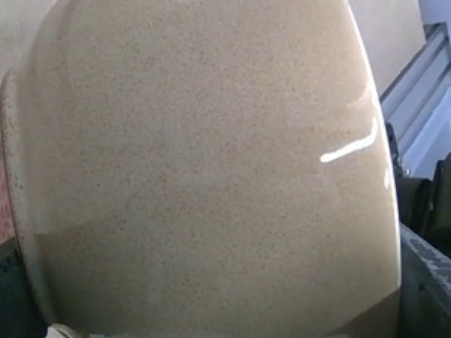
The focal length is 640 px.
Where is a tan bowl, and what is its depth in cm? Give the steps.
Pixel: (199, 151)
Edges: (11, 200), (384, 137)
Size in the image = √((384 − 11)² + (200 − 137)²) = 378 px
Physical size ≈ 6.3 cm
Depth = focal length × physical size / size in the image = 640 × 6.3 / 378 = 10.7 cm
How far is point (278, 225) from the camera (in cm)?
10.0
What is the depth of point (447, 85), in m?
0.725
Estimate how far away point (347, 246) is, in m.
0.101
